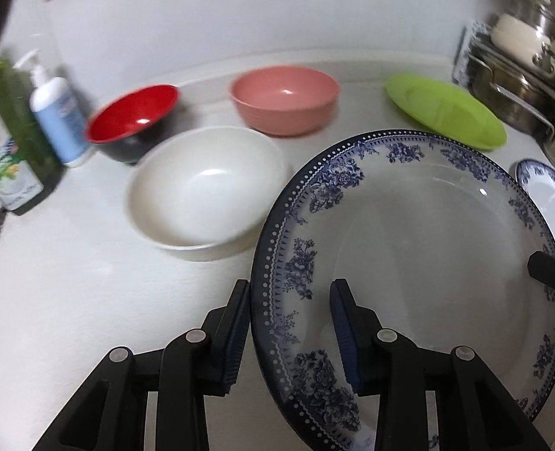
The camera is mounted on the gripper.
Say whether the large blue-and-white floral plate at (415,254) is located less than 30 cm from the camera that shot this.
Yes
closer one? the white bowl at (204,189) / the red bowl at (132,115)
I'd say the white bowl.
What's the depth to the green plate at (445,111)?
About 34.7 cm from the camera.
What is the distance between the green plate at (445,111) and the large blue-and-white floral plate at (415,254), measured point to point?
35.7 cm
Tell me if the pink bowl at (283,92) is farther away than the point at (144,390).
Yes
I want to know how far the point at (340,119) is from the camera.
Somewhere near 32.7 cm.
